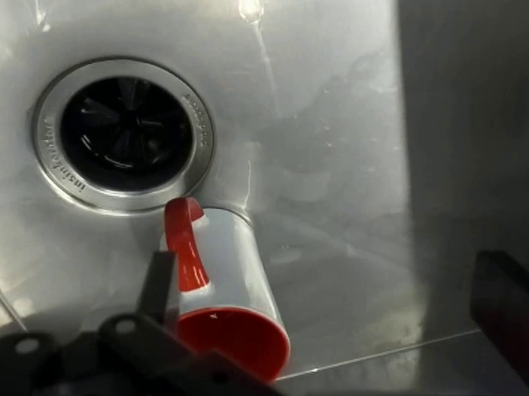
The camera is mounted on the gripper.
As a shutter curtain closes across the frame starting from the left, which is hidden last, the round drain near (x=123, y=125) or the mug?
The mug
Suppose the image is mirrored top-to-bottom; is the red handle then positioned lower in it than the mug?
Yes
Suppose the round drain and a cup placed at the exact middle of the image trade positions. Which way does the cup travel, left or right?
Left
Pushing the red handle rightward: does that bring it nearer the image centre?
Yes
